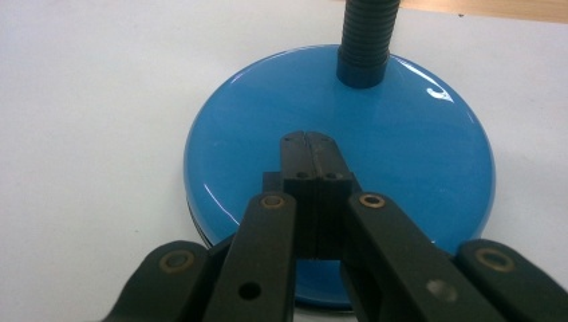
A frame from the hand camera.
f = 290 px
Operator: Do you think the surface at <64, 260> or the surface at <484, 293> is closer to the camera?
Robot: surface at <484, 293>
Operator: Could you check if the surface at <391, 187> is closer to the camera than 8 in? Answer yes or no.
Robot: Yes.
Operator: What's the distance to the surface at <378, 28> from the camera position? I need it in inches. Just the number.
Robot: 5.0
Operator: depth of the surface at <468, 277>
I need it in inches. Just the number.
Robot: 2.1
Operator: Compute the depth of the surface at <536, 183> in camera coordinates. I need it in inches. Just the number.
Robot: 5.4
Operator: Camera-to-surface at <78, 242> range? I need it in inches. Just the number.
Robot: 5.2
